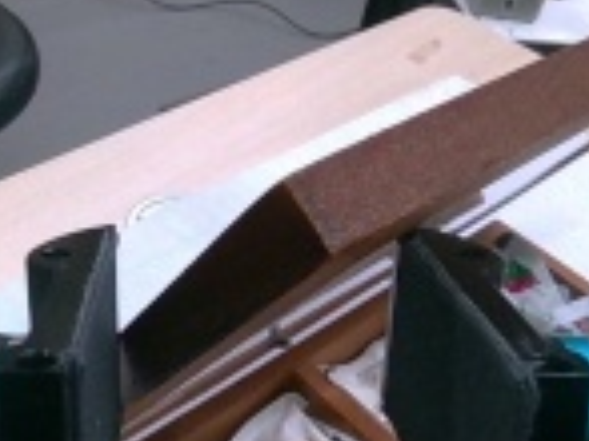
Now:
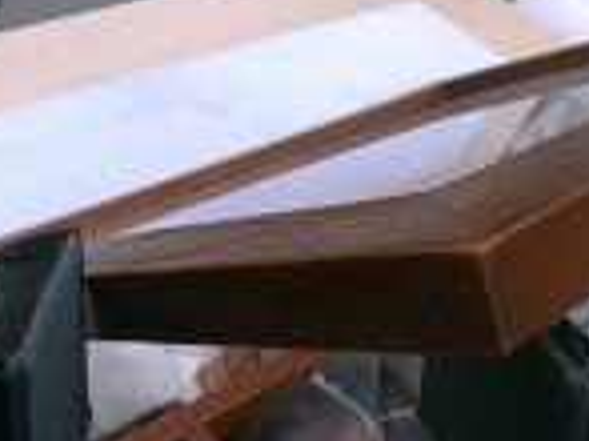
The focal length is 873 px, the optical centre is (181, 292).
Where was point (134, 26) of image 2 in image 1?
[183, 133]
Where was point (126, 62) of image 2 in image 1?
[179, 174]
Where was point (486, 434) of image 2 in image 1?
on the gripper
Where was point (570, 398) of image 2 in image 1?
on the gripper
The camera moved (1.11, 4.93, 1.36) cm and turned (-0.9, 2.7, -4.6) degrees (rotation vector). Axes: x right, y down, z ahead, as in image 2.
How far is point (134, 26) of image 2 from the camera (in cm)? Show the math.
Match in image 1: (183, 133)
Lens distortion: small
Corrected for the turn = (183, 133) rotated by (0.9, -2.7, 4.6) degrees = (155, 118)
Parallax in y = 118 − 26 = 92 px
Pixels from centre = 118 − 292 = -174 px
Depth = (focal length × move down − pixels from centre × move ahead) ÷ parallax = (873 × 4.93 − (-174) × 1.36) ÷ 92 = (4303.89 − (-236.64)) ÷ 92 = 4540.53 ÷ 92 = 49.4 cm
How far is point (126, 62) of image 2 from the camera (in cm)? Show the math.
Match in image 1: (179, 174)
Lens distortion: small
Corrected for the turn = (179, 174) rotated by (0.9, -2.7, 4.6) degrees = (148, 158)
Parallax in y = 158 − 62 = 96 px
Pixels from centre = 158 − 292 = -134 px
Depth = (focal length × move down − pixels from centre × move ahead) ÷ parallax = (873 × 4.93 − (-134) × 1.36) ÷ 96 = (4303.89 − (-182.24)) ÷ 96 = 4486.13 ÷ 96 = 46.7 cm
